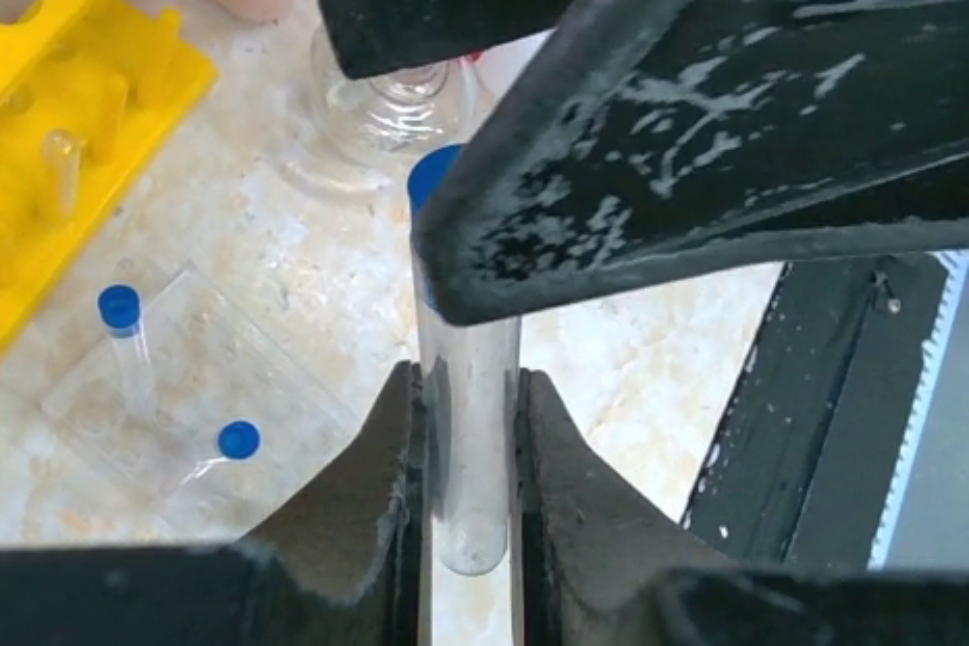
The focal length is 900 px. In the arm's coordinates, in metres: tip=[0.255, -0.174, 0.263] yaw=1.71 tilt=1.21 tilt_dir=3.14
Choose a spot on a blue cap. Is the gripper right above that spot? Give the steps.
Blue cap: at (238, 437)
Going straight down, the gripper lands at: (476, 392)
Gap right in the picture ≈ -0.020 m
Gap up in the picture ≈ 0.014 m (measured parallel to the ground, though from here the point appears below the landing spot)
Picture right, in the arm's axes = (cos(yaw), sin(yaw)) = (cos(1.71), sin(1.71)) = (-0.139, 0.990)
Picture up, in the arm's axes = (-sin(yaw), cos(yaw)) = (-0.990, -0.139)
Move = gap right · picture right + gap up · picture up = -0.020 · (-0.139, 0.990) + 0.014 · (-0.990, -0.139) = (-0.011, -0.022) m
Target = tip + move = (0.255, -0.174) + (-0.011, -0.022) = (0.244, -0.196) m
Length of the move = √((-0.011)² + (-0.022)²) = 0.025 m
Lined up (within 0.02 m)? 0.025 ≥ 0.02, so no
